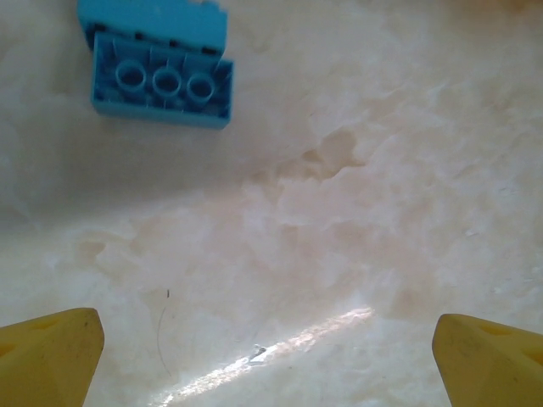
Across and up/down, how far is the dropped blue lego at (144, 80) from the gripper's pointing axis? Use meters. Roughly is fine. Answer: left: 0.06, then up: 0.06
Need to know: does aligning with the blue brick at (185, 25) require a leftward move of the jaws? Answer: yes
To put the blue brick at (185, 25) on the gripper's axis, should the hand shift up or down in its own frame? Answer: up
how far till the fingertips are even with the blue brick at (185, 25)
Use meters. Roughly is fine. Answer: 0.10
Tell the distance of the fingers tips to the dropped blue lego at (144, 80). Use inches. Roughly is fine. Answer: 5
